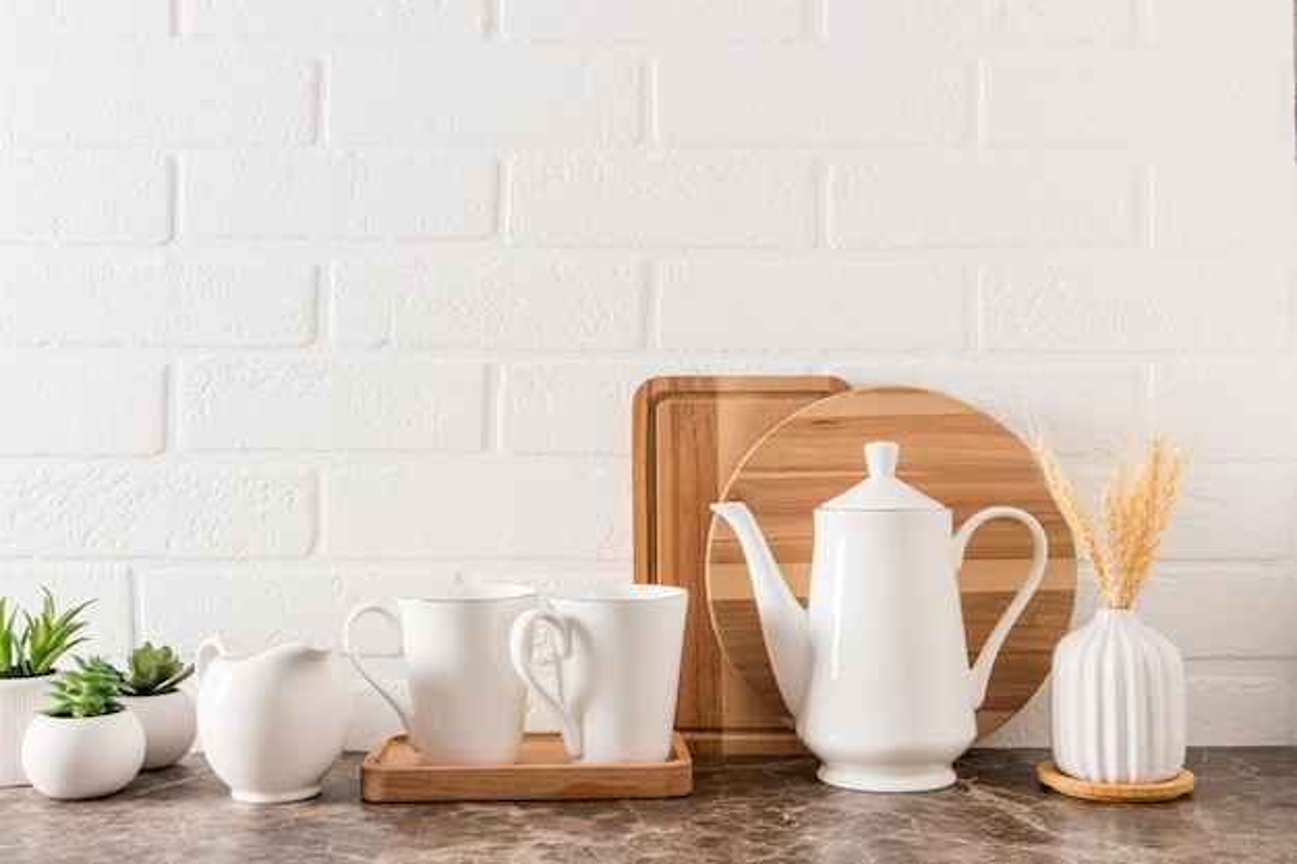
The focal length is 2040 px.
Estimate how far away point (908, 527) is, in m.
1.244
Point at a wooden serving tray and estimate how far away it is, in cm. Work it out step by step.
Pixel: (682, 521)
Opposite edges: (703, 376), (711, 753)
Apparent size = sqrt((711 - 703)^2 + (753 - 376)^2) = 377 px
Real size: about 25.5 cm
Depth = focal length * real size / apparent size = 2040 * 25.5 / 377 = 138.0 cm
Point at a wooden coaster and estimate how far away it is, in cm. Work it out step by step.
Pixel: (1115, 788)
Opposite edges: (1041, 782), (1192, 790)
Apparent size = sqrt((1192 - 1041)^2 + (790 - 782)^2) = 151 px
Real size: about 9.1 cm
Depth = focal length * real size / apparent size = 2040 * 9.1 / 151 = 122.9 cm
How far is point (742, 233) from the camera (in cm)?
140.0
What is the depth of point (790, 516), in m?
1.364
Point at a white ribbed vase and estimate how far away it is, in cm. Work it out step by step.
Pixel: (1117, 703)
Opposite edges: (1109, 610), (1126, 782)
Apparent size = sqrt((1126 - 1109)^2 + (782 - 610)^2) = 173 px
Real size: about 10.4 cm
Depth = focal length * real size / apparent size = 2040 * 10.4 / 173 = 122.6 cm
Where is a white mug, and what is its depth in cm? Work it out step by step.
Pixel: (456, 672)
Opposite edges: (438, 589), (477, 763)
Apparent size = sqrt((477 - 438)^2 + (763 - 589)^2) = 178 px
Real size: about 10.9 cm
Depth = focal length * real size / apparent size = 2040 * 10.9 / 178 = 124.9 cm
